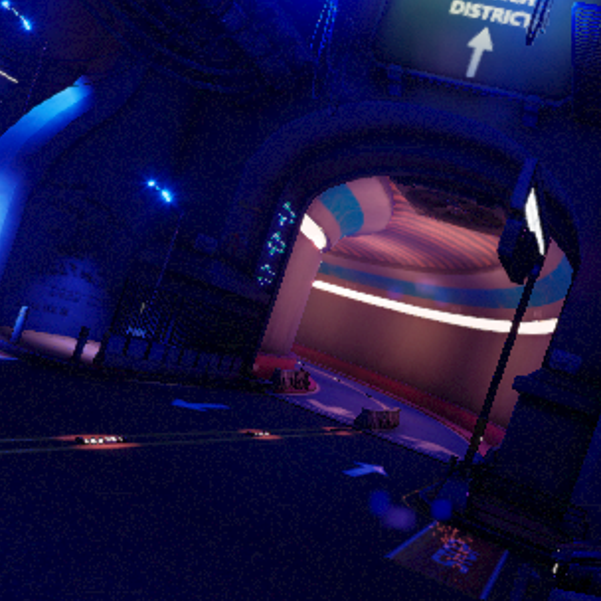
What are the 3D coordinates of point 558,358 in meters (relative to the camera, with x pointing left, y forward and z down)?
(-8.58, 19.69, 1.93)

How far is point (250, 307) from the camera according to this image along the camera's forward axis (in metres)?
28.1

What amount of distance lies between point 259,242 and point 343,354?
38573 mm

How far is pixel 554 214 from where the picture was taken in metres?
23.1

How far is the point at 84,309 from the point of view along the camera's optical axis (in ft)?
82.3

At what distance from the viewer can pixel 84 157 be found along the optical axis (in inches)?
923

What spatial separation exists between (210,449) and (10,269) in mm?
10963

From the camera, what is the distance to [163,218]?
2711 centimetres

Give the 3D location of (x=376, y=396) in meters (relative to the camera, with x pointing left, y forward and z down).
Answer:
(-6.23, 48.95, 7.69)

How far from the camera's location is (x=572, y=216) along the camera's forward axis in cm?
2149

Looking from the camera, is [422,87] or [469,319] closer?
[422,87]

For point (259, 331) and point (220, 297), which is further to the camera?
point (259, 331)

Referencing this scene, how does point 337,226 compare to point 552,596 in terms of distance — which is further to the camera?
point 337,226

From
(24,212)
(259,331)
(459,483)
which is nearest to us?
(459,483)

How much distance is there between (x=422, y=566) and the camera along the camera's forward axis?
10487mm

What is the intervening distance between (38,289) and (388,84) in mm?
14056

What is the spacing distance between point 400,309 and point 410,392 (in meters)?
9.98

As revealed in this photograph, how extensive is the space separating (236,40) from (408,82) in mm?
6012

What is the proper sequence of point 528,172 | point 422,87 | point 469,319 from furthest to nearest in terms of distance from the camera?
point 469,319 > point 422,87 > point 528,172

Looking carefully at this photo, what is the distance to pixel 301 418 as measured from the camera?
949 inches

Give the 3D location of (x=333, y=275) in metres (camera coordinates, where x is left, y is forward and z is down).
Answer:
(-4.01, 68.40, -2.26)

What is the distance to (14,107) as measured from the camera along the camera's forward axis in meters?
28.8

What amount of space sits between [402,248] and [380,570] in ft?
145
